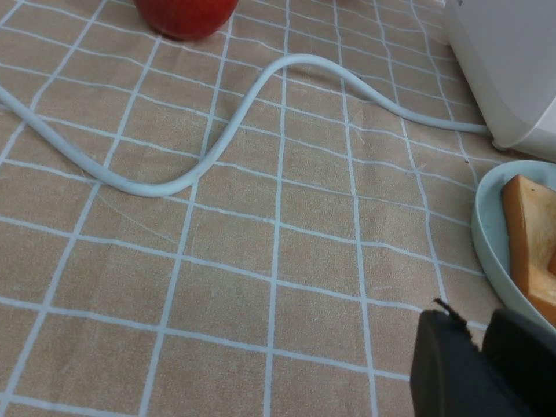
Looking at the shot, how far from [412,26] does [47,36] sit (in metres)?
0.370

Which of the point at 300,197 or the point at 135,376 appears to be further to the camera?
the point at 300,197

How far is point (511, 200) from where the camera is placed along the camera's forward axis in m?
0.334

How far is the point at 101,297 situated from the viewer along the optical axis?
0.708 ft

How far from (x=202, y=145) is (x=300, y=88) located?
0.398 feet

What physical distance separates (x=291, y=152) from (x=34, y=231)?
16.8 cm

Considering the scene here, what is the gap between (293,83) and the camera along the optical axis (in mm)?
402

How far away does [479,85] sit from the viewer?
17.32 inches

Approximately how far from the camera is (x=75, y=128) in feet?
0.921

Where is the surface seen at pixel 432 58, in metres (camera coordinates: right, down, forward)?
(0.149, -0.144, 0.509)

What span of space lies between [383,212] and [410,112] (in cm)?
12.3

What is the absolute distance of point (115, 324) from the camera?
0.210 m

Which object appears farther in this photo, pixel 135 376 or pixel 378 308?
pixel 378 308

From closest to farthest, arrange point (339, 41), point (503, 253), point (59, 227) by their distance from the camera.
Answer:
point (59, 227) → point (503, 253) → point (339, 41)

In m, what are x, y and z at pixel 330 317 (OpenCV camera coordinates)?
(0.026, 0.054, 0.256)

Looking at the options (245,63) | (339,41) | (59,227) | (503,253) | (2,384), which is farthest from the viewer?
(339,41)

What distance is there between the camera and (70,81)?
30.7cm

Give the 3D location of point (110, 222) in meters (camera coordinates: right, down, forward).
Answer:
(-0.079, 0.006, 0.245)

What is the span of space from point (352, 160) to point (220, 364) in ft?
0.616

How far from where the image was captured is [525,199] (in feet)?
1.073

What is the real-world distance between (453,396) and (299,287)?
0.178m

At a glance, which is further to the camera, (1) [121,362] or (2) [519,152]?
(2) [519,152]

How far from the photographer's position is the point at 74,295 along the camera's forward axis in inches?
8.35
